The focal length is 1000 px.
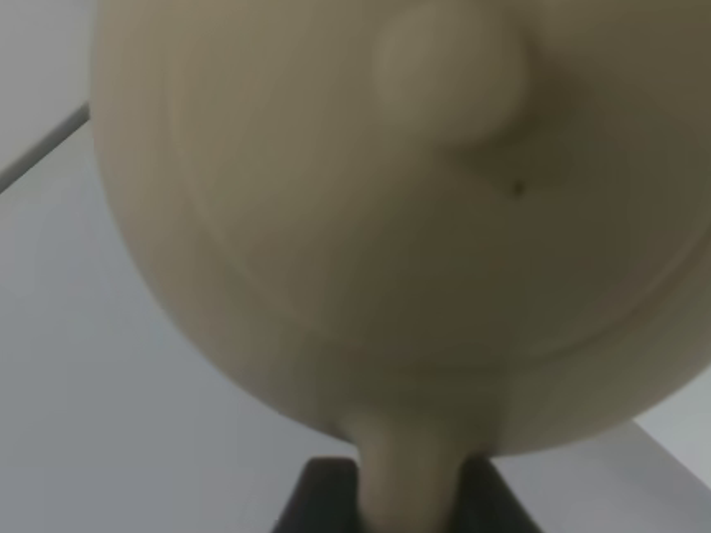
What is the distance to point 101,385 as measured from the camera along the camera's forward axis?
316mm

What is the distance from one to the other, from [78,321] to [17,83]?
77mm

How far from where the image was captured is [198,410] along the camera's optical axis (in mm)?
320

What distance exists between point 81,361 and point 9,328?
0.077 ft

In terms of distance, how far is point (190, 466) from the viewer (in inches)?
12.52

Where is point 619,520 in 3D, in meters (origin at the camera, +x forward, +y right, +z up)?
(0.323, 0.084, -0.081)

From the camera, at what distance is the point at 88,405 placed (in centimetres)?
31.4

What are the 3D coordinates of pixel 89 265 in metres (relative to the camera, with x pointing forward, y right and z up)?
(0.319, -0.084, 0.000)

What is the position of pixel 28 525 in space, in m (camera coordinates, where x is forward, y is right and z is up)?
(0.304, -0.096, -0.076)

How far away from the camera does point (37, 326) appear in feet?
1.028

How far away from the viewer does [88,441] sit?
313 mm

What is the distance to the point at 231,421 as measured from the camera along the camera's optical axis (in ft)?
1.052

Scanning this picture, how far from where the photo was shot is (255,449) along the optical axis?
321mm

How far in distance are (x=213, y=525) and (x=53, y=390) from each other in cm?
6.4

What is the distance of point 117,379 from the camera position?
0.317 metres

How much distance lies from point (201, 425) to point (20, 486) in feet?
0.180
